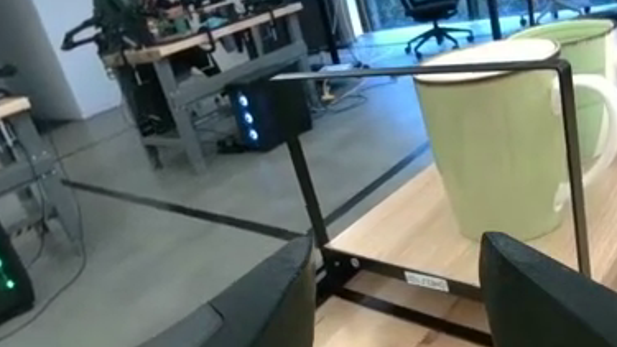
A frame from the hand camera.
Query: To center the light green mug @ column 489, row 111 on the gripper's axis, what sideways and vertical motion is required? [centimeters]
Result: 7.4 cm right; 2.2 cm down
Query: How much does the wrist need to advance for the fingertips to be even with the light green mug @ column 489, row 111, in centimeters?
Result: 21.1 cm
